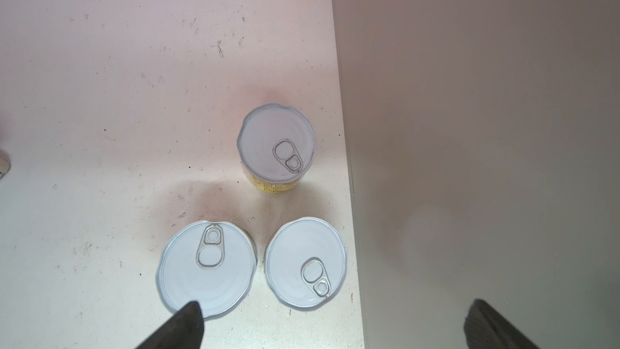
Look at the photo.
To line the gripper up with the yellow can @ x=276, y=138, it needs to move 51 mm to the left.
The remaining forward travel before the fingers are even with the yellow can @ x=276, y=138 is 178 mm.
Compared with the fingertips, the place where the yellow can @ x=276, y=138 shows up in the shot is higher.
